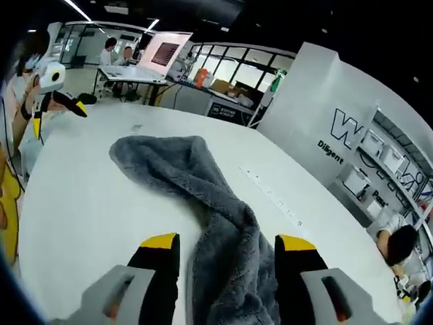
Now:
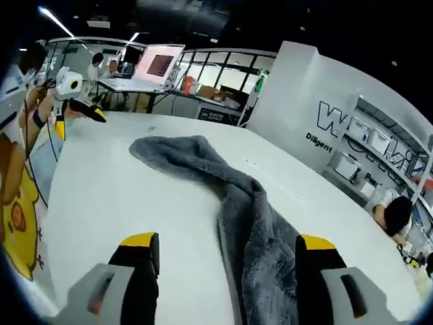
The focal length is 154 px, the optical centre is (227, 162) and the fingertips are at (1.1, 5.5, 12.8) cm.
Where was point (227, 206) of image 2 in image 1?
[203, 245]
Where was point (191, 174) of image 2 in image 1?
[170, 190]
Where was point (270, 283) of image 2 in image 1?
out of view
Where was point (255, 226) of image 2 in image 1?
[231, 282]
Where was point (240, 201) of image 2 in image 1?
[223, 236]
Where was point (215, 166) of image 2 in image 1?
[200, 185]
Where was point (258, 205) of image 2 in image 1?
[243, 251]
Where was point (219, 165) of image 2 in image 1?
[205, 183]
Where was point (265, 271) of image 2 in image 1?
out of view
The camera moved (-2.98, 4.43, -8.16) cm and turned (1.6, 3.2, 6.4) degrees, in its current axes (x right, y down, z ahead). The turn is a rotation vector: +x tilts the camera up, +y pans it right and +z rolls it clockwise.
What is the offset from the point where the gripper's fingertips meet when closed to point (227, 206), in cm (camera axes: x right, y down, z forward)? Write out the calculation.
Match in image 1: (203, 245)
Lens distortion: too large to triangulate
Depth ≈ 26.7 cm
Right of the camera ≈ -0.1 cm
Down from the camera ≈ 7.9 cm
Offset = (right, down, depth) - fingertips = (-0.1, 7.9, 26.7) - (1.1, 5.5, 12.8) = (-1.2, 2.4, 13.9) cm
Between the fingers? no
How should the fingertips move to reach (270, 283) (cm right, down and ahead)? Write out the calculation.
Match in image 1: out of view, so can't triangulate
Depth ≈ 15.1 cm
Right of the camera ≈ 5.6 cm
Down from the camera ≈ 15.7 cm
Offset = (right, down, depth) - fingertips = (5.6, 15.7, 15.1) - (1.1, 5.5, 12.8) = (4.5, 10.2, 2.3) cm
Between the fingers? no
